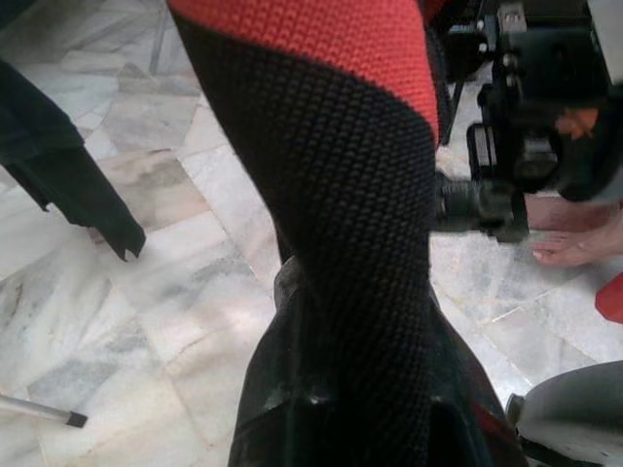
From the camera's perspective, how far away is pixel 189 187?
1.112 meters

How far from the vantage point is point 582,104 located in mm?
111

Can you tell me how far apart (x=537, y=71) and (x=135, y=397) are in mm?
926

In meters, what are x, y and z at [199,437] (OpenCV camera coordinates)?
(-0.229, 0.401, 0.779)

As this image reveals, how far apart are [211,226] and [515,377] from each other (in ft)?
2.546

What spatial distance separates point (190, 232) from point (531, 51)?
995mm

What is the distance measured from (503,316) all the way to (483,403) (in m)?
0.900

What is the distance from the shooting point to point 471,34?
13.0 centimetres

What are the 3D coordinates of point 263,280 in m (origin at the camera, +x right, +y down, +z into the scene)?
(-0.123, 0.112, 0.941)

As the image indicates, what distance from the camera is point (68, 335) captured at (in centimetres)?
91.5

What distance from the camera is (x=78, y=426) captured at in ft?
2.654

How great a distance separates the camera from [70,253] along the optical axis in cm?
103.4

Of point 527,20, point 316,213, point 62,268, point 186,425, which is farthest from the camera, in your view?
point 62,268

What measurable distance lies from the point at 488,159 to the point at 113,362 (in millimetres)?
943

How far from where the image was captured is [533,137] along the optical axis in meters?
0.121

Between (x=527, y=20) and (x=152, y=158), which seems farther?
(x=152, y=158)

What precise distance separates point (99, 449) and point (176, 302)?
1.055ft

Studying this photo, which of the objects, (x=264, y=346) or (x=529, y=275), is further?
(x=529, y=275)

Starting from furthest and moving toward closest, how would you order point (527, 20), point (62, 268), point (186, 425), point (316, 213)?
1. point (62, 268)
2. point (186, 425)
3. point (527, 20)
4. point (316, 213)

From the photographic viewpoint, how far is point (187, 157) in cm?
117.6

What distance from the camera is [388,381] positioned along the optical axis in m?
0.056

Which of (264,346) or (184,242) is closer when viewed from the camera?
(264,346)

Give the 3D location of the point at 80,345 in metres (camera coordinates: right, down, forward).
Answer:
(-0.534, 0.256, 0.900)
